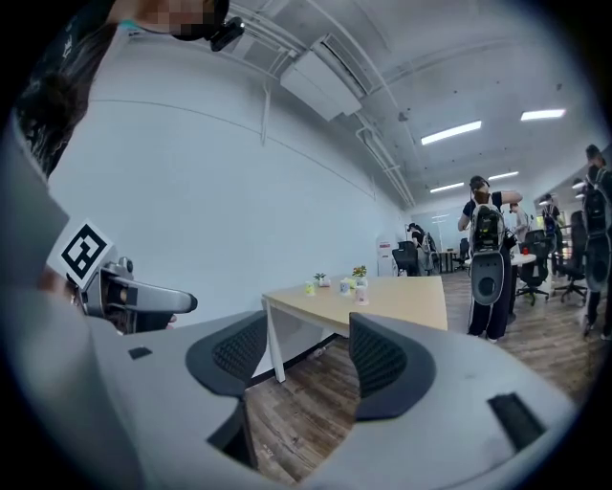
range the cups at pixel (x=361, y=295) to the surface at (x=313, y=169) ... 1.50m
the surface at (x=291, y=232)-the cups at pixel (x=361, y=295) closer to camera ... the cups at pixel (x=361, y=295)
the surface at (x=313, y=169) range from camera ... 1.63m
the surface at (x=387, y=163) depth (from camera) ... 2.70m
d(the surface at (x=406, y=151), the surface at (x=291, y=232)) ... 4.42m
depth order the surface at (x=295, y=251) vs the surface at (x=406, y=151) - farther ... the surface at (x=406, y=151)
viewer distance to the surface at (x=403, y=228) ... 4.98m
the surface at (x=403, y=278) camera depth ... 1.11m
